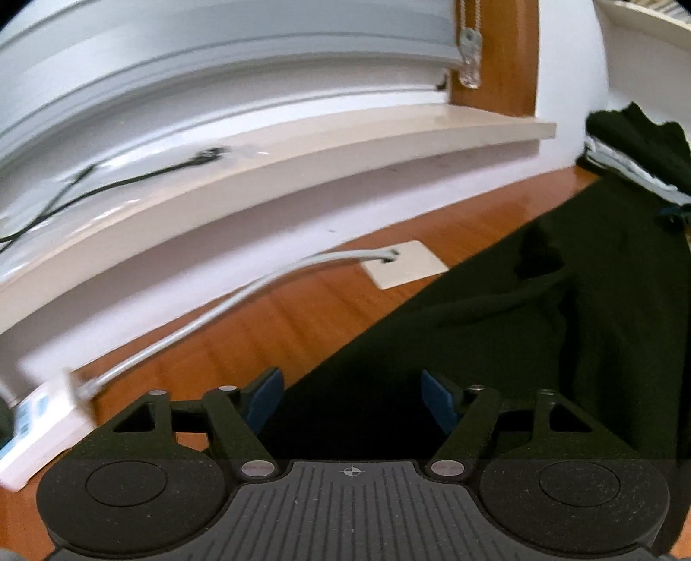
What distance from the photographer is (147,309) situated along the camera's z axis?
233 millimetres

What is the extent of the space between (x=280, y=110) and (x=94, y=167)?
194mm

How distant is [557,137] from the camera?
501 millimetres

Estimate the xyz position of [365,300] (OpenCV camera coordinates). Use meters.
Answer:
(0.010, 0.001, 0.260)

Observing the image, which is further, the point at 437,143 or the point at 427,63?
the point at 427,63

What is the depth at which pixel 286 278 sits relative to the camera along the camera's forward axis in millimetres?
280

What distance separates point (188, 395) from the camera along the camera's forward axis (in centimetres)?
19.2

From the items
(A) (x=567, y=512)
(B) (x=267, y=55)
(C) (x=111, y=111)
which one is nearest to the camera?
(A) (x=567, y=512)

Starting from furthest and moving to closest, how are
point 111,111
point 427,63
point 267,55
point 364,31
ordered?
point 427,63 > point 364,31 > point 267,55 > point 111,111

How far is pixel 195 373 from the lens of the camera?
8.14 inches

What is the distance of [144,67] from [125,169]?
90 mm

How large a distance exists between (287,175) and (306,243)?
0.323ft

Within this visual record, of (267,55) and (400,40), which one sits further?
(400,40)

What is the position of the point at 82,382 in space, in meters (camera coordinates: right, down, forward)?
(-0.208, 0.064, 0.181)

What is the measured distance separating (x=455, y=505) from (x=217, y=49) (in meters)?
0.327

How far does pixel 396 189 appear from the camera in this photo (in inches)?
13.00

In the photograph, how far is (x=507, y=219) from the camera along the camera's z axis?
364 millimetres

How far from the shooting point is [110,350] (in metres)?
0.221

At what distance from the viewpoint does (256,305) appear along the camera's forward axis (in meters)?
0.257

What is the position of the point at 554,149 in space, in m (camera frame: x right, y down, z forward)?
(0.396, -0.297, 0.509)

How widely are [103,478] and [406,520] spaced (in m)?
0.064

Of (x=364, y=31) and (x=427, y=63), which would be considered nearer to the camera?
(x=364, y=31)

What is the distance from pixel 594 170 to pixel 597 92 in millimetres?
241
